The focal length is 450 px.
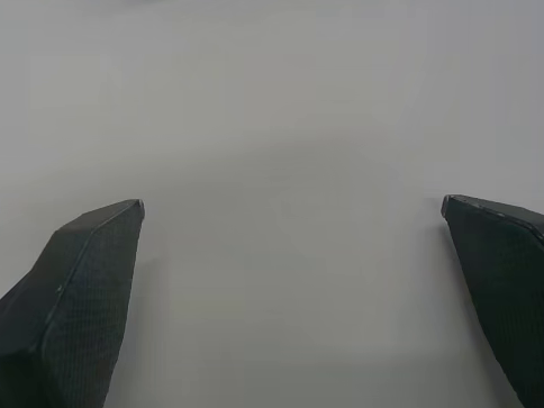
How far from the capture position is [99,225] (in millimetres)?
76

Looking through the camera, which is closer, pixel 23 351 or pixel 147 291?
pixel 23 351

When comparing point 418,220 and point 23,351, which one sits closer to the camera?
point 23,351

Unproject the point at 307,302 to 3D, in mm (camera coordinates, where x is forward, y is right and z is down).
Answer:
(103, 8, 22)

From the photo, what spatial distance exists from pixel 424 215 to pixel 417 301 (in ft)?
0.069

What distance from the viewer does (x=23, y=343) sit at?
0.182 feet

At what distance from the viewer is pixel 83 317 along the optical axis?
0.066 m

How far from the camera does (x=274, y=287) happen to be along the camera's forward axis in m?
0.105

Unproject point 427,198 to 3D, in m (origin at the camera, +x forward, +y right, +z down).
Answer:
(0.112, 0.038, -0.001)

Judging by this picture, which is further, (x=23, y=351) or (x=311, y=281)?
(x=311, y=281)

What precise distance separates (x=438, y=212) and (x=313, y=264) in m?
0.033

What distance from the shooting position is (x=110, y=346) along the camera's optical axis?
76 mm

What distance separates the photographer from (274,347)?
0.100 meters

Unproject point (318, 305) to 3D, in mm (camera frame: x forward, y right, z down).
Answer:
(103, 10, 23)

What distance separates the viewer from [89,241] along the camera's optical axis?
71 millimetres

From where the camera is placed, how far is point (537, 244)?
7.1cm

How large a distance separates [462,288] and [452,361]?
16mm

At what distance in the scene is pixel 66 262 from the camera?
2.58 inches

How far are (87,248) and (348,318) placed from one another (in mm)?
59

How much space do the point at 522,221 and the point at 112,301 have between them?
0.071 metres
